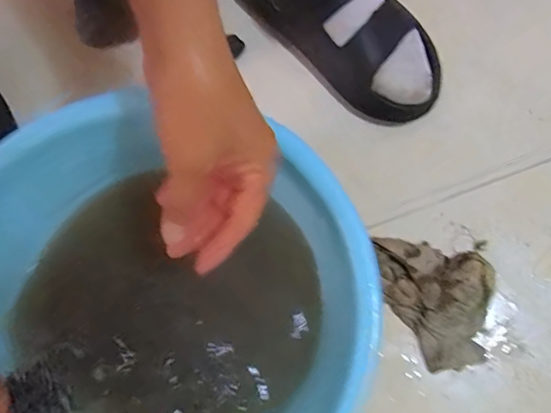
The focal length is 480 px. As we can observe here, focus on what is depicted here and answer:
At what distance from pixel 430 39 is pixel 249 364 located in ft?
1.35

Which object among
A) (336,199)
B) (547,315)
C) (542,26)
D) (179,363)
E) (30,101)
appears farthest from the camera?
(542,26)

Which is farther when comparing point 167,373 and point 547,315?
point 547,315

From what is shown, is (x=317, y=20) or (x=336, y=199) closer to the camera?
(x=336, y=199)

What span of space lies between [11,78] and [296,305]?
0.39 meters

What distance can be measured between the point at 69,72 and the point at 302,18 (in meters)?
0.26

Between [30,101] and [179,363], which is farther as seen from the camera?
[30,101]

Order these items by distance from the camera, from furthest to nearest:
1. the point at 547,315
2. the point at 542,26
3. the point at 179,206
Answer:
1. the point at 542,26
2. the point at 547,315
3. the point at 179,206

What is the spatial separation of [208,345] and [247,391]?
0.05 metres

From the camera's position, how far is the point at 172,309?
17.39 inches

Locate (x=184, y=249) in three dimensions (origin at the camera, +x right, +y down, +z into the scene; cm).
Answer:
(-6.3, 3.0, 33.4)

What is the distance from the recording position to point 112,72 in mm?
539

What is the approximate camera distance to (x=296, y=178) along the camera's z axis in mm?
406

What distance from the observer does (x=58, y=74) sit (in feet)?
1.77

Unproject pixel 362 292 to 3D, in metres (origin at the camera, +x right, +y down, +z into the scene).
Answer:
(0.069, 0.068, 0.371)

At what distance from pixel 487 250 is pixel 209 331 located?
297 mm

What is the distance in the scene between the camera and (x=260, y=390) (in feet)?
1.37

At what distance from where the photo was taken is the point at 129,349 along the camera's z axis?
0.43 m

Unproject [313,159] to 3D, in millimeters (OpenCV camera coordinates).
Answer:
(32, -39, 392)

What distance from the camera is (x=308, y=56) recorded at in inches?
21.19

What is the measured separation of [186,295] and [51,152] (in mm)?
174

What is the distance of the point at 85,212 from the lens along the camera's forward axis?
0.44m

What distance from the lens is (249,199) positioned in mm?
317
